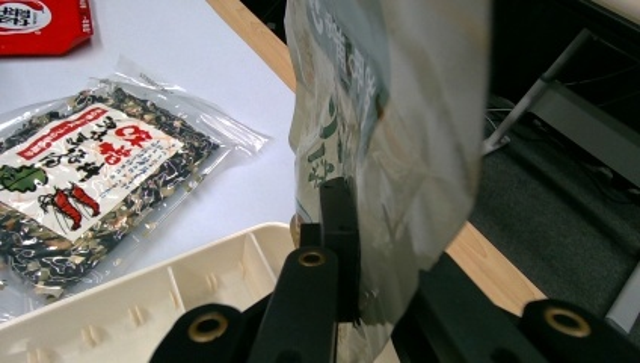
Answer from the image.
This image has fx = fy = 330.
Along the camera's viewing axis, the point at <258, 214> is 29 centimetres out.
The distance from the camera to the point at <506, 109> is 173 centimetres.
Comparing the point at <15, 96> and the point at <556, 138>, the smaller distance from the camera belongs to the point at <15, 96>.
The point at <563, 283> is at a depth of 116 centimetres.
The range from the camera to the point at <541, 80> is 128 centimetres.
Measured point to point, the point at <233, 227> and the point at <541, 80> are 144 centimetres apart.
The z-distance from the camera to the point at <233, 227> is 28 centimetres.
